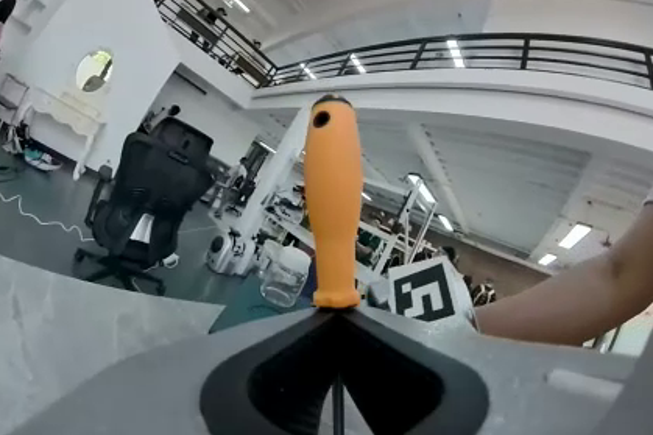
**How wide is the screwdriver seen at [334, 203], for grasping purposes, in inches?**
1.0 in

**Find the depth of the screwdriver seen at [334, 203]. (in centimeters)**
10.7 cm

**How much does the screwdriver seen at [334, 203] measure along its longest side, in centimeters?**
10.4 cm

